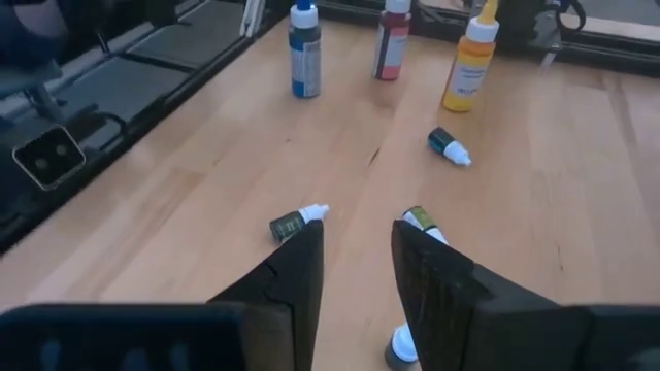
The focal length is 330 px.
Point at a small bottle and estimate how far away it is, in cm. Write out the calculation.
Pixel: (303, 30)
Opposite edges: (291, 48), (320, 48)
Apparent span = 320 - 291 = 29 px
True span ≈ 3.0 cm
Distance from the camera = focal length · true span / apparent span = 330 · 3.0 / 29 = 34.1 cm
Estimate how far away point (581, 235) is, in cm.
26.6
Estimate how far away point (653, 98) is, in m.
0.40
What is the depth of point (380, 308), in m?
0.22
